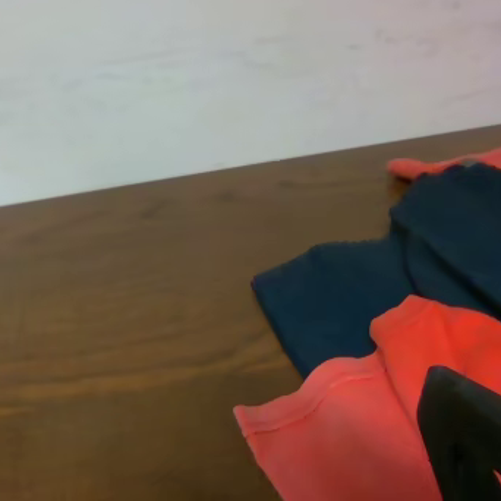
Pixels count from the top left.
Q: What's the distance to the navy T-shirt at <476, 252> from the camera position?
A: Along the camera's viewing axis, the navy T-shirt is 12.9 inches out.
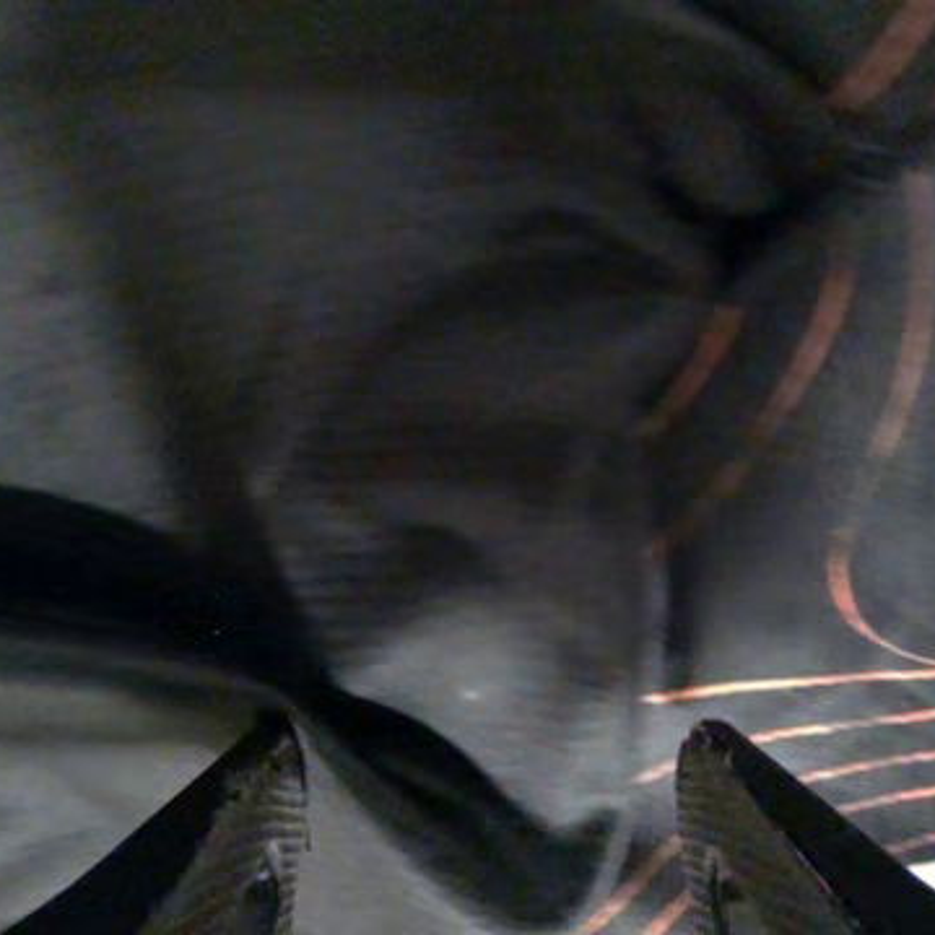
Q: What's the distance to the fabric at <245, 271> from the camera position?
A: Along the camera's viewing axis, the fabric at <245, 271> is 3.4 inches out.
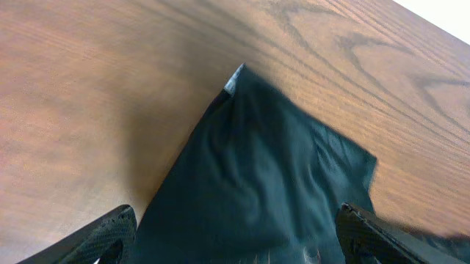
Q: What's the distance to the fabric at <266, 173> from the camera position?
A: Along the camera's viewing axis, the fabric at <266, 173> is 8.1 inches out.
